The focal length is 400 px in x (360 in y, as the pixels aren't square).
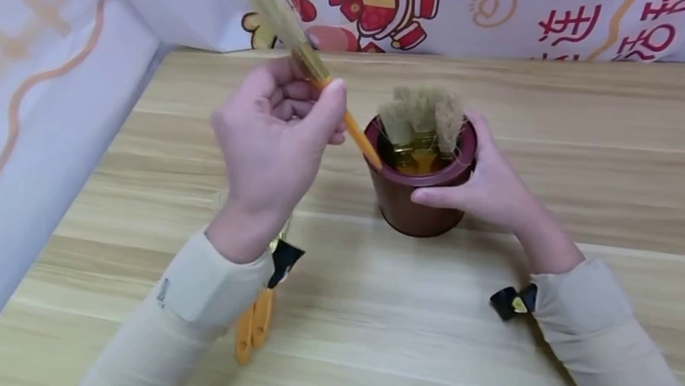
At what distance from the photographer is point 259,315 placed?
0.443m

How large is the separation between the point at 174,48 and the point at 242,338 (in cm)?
53.5

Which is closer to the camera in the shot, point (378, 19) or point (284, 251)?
point (284, 251)

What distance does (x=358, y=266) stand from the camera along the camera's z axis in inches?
17.58

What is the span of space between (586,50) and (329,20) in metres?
0.355

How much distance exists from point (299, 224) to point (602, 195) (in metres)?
0.351

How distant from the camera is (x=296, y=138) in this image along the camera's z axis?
0.828ft

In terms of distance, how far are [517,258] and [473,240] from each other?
1.97 inches

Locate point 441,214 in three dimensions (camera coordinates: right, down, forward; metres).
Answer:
(0.106, 0.025, 0.427)

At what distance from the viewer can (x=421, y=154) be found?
0.365 metres

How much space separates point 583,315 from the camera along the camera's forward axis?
0.298 metres

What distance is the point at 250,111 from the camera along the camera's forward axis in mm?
245

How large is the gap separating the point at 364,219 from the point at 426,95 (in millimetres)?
209

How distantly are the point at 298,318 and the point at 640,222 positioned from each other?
38.5cm

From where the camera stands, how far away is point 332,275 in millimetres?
449

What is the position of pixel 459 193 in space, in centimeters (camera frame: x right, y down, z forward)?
(9.9, 0.0, 33.4)

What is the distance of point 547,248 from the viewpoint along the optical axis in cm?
32.1

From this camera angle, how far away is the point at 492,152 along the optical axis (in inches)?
13.50

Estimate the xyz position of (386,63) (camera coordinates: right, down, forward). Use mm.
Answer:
(66, -215, 595)
